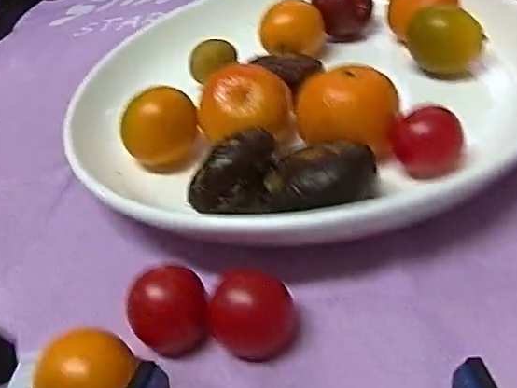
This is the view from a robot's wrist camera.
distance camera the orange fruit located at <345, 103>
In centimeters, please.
It's about 23.2 cm away.
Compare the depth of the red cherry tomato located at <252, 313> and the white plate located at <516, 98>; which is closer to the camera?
The red cherry tomato is nearer the lens.
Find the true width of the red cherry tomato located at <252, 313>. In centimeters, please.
2.9 cm
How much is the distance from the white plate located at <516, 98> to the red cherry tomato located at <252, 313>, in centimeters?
My estimate is 17.0 cm.
